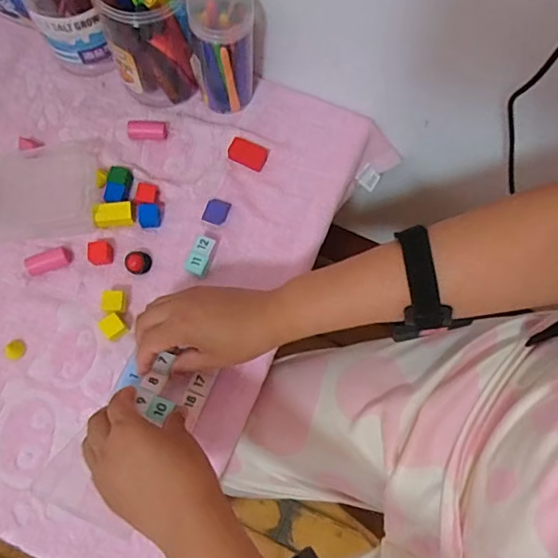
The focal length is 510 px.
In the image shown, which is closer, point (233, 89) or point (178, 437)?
point (178, 437)

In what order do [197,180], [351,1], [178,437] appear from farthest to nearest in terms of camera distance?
[197,180]
[351,1]
[178,437]

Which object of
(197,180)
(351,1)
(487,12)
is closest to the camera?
(487,12)

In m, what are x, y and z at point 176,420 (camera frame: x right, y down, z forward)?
(-0.089, 0.123, 0.448)

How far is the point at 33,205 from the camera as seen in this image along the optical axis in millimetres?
581

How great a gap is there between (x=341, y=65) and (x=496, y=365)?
0.367 metres

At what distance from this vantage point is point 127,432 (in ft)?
1.261

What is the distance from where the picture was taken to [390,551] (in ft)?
1.538

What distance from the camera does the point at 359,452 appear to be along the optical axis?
1.585ft

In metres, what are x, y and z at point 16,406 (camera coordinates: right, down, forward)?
(-0.266, 0.129, 0.520)

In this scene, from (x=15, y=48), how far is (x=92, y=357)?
0.420 metres

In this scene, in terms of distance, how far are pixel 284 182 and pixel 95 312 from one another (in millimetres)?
255

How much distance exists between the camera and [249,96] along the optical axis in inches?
25.14

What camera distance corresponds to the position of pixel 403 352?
1.632 ft

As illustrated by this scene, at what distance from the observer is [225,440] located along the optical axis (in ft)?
1.699

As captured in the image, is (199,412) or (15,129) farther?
(15,129)

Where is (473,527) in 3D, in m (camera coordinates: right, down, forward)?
(0.144, 0.183, 0.380)

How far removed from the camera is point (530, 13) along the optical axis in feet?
1.497

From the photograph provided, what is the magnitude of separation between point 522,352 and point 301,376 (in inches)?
8.56

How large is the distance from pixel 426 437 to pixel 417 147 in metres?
0.355

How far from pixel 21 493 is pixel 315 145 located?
1.579 feet

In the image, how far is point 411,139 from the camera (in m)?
0.630

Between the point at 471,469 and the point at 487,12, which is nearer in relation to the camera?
the point at 471,469
